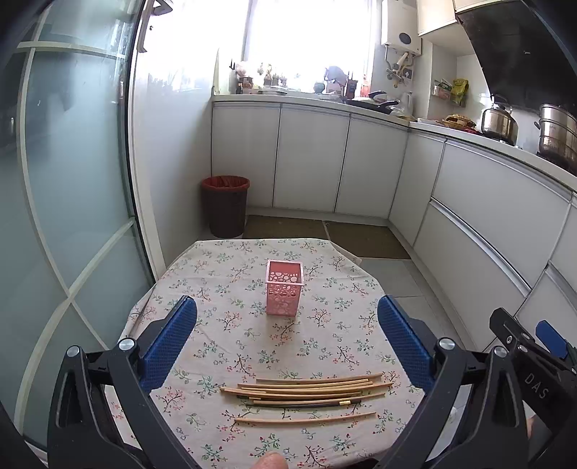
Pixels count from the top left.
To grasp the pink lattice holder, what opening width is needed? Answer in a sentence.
To grasp the pink lattice holder, the gripper must open about 2.7 inches.
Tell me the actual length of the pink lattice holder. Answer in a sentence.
The actual length of the pink lattice holder is close to 4.7 inches.
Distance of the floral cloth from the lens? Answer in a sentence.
Along the camera's viewing axis, the floral cloth is 17.2 inches out.
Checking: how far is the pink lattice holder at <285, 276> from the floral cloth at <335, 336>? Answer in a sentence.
The straight-line distance between the pink lattice holder at <285, 276> and the floral cloth at <335, 336> is 6.9 inches.
